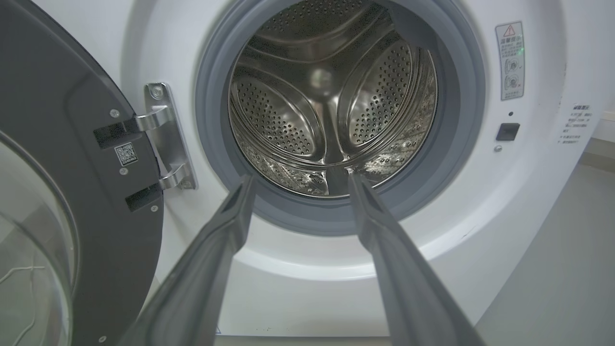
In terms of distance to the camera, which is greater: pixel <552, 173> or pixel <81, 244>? Pixel <552, 173>, by depth.
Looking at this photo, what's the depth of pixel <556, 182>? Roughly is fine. 12 inches or so.
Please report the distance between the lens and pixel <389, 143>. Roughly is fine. It's roughly 27 inches from the lens.
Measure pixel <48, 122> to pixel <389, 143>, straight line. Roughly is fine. Roughly 26 inches in a straight line.
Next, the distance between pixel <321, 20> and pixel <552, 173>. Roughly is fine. 20 inches or so.
